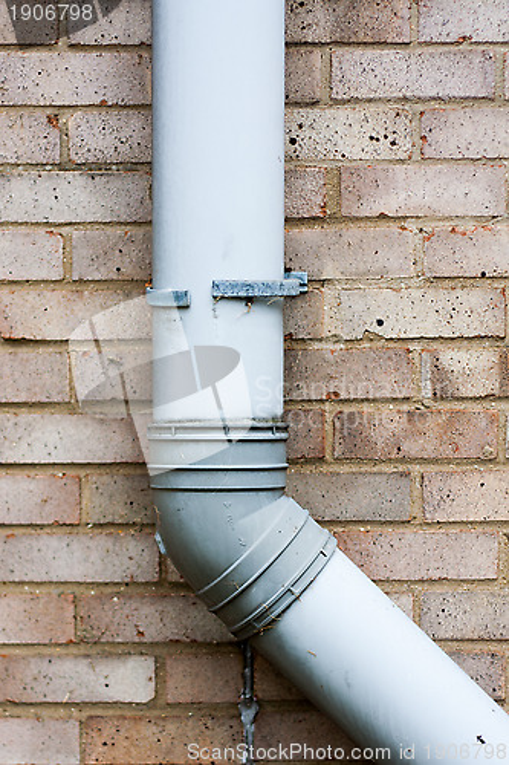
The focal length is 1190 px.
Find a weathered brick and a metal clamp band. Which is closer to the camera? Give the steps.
Weathered brick: at (418, 312), depth: about 153.0 cm
Metal clamp band: at (263, 288), depth: about 136.8 cm
Comparison: 136.8 < 153.0
Closer: metal clamp band
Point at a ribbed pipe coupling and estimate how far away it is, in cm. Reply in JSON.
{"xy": [234, 519], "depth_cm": 134.6}
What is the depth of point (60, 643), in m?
1.529
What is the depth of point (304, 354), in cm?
153.1
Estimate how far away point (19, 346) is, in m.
1.532
